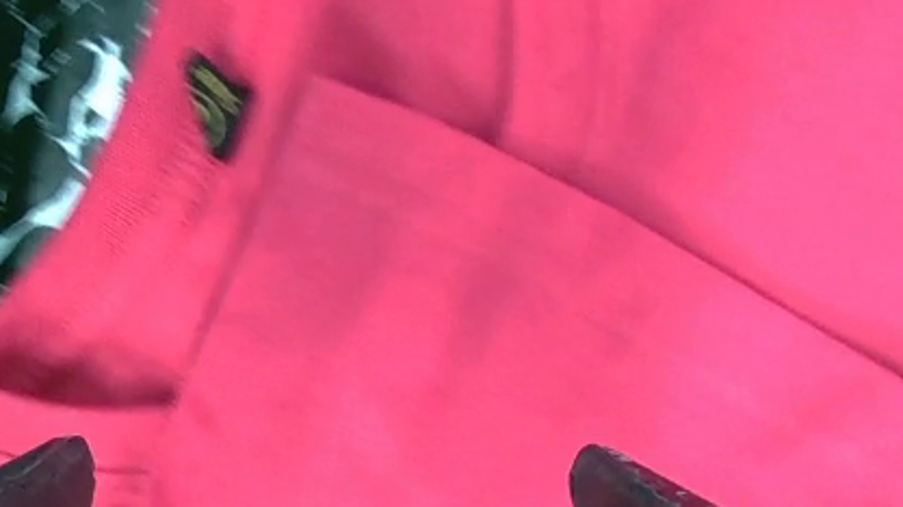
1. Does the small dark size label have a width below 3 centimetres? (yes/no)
Yes
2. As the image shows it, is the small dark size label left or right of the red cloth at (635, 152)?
Left
